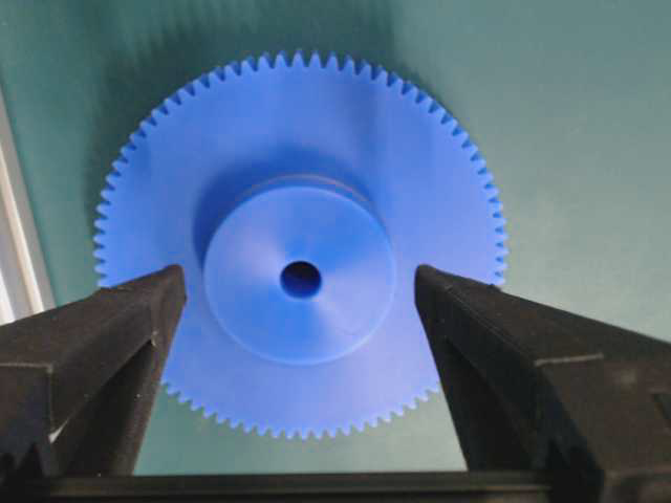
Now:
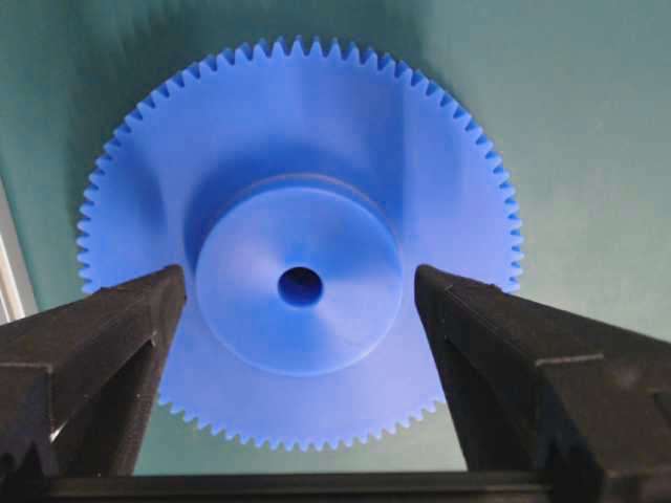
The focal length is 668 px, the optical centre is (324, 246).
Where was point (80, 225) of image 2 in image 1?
[97, 224]
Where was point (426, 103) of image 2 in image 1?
[415, 110]
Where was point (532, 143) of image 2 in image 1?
[514, 147]
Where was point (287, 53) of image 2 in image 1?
[289, 65]
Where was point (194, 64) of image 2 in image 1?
[204, 75]
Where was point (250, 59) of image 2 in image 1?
[255, 70]
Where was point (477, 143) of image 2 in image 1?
[462, 146]
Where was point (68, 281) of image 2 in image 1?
[84, 275]
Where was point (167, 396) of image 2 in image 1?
[174, 386]
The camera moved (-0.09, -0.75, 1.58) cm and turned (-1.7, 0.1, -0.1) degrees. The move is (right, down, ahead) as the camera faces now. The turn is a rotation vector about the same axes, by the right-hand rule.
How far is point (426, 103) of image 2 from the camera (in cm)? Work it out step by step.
Same point in image 1: (415, 110)
Lens distortion: small
With the camera's turn undone = (415, 110) rotated by (1.7, -0.1, 0.1) degrees = (415, 89)
Shift in y = 89 - 103 = -14 px
Pixels from centre = 89 - 246 = -157 px
Depth = (focal length × move down - pixels from centre × move ahead) / shift = (668 × (-0.75) - (-157) × 1.58) / (-14) = (-501 - (-248.06)) / (-14) = -252.94 / (-14) = 18.1 cm
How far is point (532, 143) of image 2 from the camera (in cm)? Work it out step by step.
Same point in image 1: (514, 147)
Lens distortion: small
With the camera's turn undone = (514, 147) rotated by (1.7, -0.1, 0.1) degrees = (514, 127)
Shift in x = 514 - 532 = -18 px
Pixels from centre = 514 - 324 = 190 px
Depth = (focal length × move right - pixels from centre × move ahead) / shift = (668 × (-0.09) - 190 × 1.58) / (-18) = (-60.12 - 300.2) / (-18) = -360.32 / (-18) = 20.0 cm
